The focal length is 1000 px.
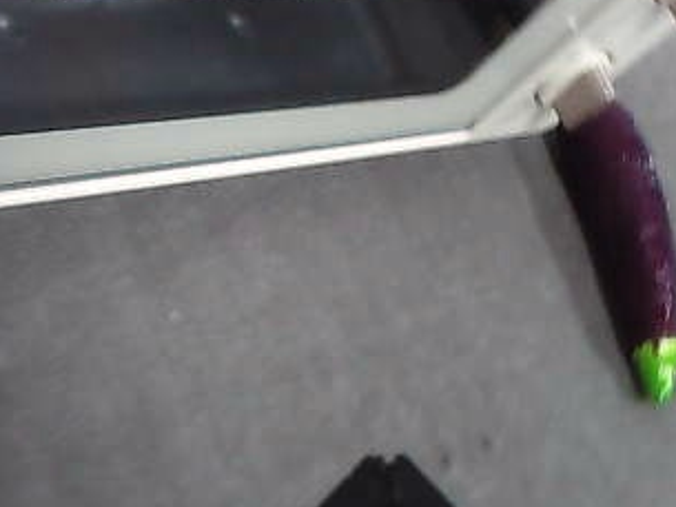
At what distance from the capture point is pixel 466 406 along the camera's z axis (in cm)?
43.7

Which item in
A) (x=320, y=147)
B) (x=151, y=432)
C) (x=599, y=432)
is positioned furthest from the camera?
(x=599, y=432)

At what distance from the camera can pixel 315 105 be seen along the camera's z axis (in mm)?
404

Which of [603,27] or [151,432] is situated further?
[603,27]

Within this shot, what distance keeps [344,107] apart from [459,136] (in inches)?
3.02

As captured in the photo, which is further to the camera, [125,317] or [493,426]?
[493,426]

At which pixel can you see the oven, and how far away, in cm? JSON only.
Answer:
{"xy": [105, 162], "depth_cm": 35.7}

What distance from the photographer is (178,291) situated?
397 mm

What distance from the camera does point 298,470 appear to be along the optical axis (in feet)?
1.27

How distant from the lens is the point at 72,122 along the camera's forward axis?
0.33 meters

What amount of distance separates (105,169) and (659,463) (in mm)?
295

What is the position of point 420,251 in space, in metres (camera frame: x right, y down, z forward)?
(0.038, -0.001, 0.464)

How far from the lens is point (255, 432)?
38.5 centimetres

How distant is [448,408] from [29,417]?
0.17 m

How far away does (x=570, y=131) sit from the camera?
528 mm

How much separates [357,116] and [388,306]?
85 millimetres

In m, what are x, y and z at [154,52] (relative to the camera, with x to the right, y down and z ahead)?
(-0.071, -0.078, 0.398)

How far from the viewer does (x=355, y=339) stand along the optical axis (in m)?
0.42
